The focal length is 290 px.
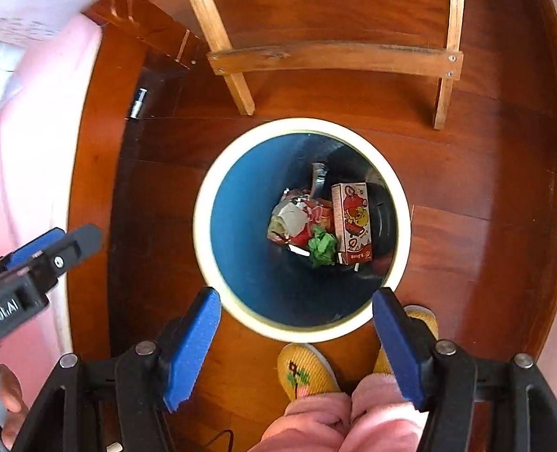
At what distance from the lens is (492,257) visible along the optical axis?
0.45 m

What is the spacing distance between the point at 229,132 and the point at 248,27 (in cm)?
31.2

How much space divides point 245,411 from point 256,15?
1.06 meters

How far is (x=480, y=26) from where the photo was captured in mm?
415

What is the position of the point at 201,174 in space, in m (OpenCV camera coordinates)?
(-0.186, -0.122, 0.664)

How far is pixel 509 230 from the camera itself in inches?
17.22

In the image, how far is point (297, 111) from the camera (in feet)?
1.88

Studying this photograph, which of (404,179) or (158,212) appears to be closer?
(404,179)

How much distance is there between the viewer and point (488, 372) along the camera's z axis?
0.06 m

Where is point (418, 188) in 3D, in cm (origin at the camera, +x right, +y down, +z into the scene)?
(26.8, -7.1, 50.0)

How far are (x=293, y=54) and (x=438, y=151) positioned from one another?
1.077 feet

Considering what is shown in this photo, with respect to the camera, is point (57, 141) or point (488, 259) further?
point (488, 259)

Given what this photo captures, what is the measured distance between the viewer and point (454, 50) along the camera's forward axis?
0.30 meters

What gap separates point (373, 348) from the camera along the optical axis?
0.51 m

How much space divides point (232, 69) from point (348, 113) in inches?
9.68

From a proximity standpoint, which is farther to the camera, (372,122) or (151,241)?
(151,241)

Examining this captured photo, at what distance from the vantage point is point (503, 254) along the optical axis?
1.458 feet
